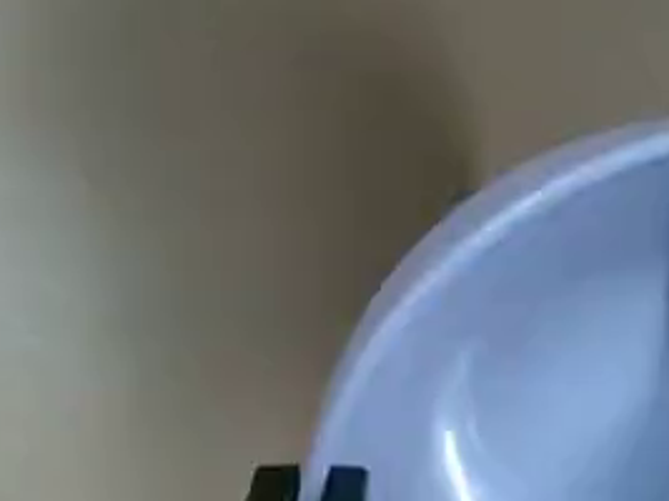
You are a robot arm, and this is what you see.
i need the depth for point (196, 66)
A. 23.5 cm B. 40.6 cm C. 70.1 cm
A

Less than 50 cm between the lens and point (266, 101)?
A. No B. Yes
B

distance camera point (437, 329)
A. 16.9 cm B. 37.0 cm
A

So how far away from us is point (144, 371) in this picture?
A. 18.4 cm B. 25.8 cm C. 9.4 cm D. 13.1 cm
B

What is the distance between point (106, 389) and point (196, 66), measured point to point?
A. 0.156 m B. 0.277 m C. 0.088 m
C

